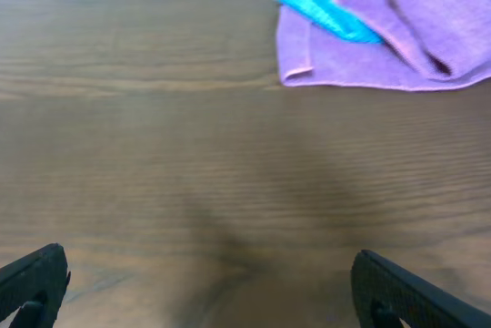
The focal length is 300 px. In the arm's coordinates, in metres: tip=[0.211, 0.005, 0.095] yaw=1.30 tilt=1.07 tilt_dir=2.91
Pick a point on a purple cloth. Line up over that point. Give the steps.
Purple cloth: pixel (439, 54)
Where the gripper would land: (219, 323)
Gap right in the picture: about 0.218 m
Gap up in the picture: about 0.228 m
Picture right, in the arm's axes = (cos(yaw), sin(yaw)) = (cos(1.30), sin(1.30)) = (0.267, 0.964)
Picture up, in the arm's axes = (-sin(yaw), cos(yaw)) = (-0.964, 0.267)
Move = gap right * picture right + gap up * picture up = 0.218 * (0.267, 0.964) + 0.228 * (-0.964, 0.267) = (-0.162, 0.271) m
Target = tip + move = (0.211, 0.005) + (-0.162, 0.271) = (0.049, 0.276) m
Length of the move = sqrt((-0.162)^2 + 0.271^2) = 0.316 m
Lined up to begin with (within 0.02 m)? 0.316 >= 0.02, so no
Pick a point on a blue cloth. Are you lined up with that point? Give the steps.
Blue cloth: pixel (328, 15)
Where the gripper would land: (219, 323)
Gap right in the picture: about 0.133 m
Gap up in the picture: about 0.314 m
Picture right, in the arm's axes = (cos(yaw), sin(yaw)) = (cos(1.30), sin(1.30)) = (0.267, 0.964)
Picture up, in the arm's axes = (-sin(yaw), cos(yaw)) = (-0.964, 0.267)
Move = gap right * picture right + gap up * picture up = 0.133 * (0.267, 0.964) + 0.314 * (-0.964, 0.267) = (-0.267, 0.212) m
Target = tip + move = (0.211, 0.005) + (-0.267, 0.212) = (-0.056, 0.217) m
Length of the move = sqrt((-0.267)^2 + 0.212^2) = 0.341 m
Lined up (within 0.02 m)? 0.341 >= 0.02, so no
